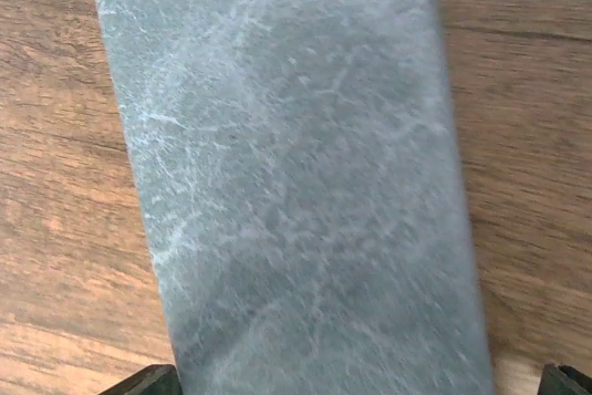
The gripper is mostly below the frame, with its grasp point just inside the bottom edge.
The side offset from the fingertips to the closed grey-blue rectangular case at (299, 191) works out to 1.1 centimetres to the left.
